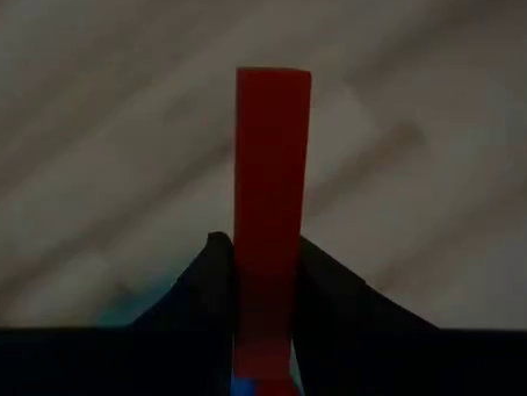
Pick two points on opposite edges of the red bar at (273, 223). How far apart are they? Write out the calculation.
True span ≈ 1.4 cm
Edge pixels: (234, 223), (299, 224)
Span in pixels = √((299 − 234)² + (224 − 223)²) = 65 px
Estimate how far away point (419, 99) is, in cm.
24.9
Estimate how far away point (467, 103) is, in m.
0.252
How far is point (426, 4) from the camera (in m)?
0.236
